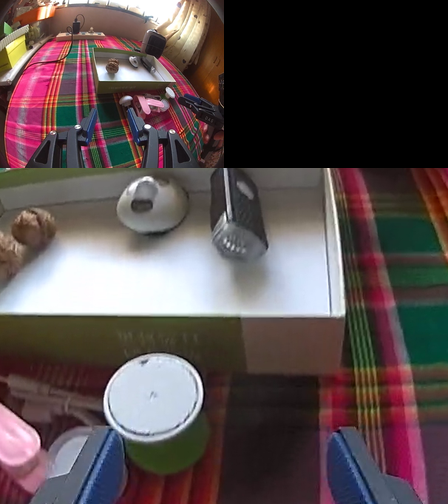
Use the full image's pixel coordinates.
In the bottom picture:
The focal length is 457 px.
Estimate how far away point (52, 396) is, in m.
0.180
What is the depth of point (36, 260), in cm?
26.1
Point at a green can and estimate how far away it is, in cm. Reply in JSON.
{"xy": [161, 417], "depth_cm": 14.2}
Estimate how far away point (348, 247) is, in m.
0.236
